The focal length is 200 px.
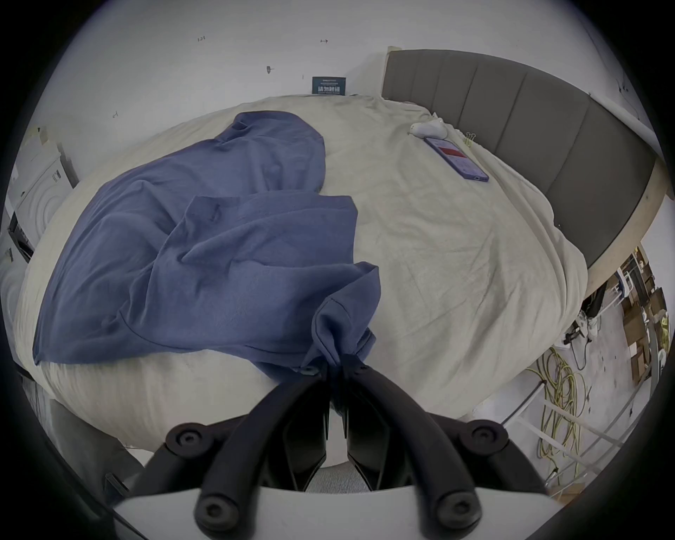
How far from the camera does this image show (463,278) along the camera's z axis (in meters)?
0.170

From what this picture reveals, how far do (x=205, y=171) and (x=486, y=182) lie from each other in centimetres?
48.4

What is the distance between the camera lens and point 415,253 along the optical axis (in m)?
0.182

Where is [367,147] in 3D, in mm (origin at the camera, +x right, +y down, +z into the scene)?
(53, -214, 303)

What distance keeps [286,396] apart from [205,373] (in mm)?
95

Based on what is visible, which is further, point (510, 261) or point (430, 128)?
point (430, 128)

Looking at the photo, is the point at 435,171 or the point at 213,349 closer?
the point at 213,349

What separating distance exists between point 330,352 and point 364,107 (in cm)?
70.7

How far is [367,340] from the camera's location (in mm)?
129

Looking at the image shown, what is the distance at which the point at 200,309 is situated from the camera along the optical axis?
0.125 metres

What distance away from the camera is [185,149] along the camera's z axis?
294 millimetres

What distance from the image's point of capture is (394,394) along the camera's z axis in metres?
0.064

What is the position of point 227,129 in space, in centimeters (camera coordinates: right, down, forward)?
(-21.9, -28.0, 29.4)

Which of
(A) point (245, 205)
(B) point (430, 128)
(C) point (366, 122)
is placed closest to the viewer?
(A) point (245, 205)

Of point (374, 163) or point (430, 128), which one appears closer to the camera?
point (374, 163)

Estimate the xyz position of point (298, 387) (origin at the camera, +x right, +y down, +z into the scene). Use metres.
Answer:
(-0.016, 0.047, 0.071)

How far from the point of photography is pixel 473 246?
7.70 inches

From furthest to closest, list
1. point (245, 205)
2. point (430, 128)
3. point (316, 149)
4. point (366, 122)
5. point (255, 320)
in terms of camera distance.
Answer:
point (366, 122) → point (430, 128) → point (316, 149) → point (245, 205) → point (255, 320)

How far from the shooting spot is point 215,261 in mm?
142

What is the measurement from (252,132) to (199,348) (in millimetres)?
389

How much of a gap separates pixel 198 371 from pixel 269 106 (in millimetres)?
804

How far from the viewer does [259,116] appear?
0.347m

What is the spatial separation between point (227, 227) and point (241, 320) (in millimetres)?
88
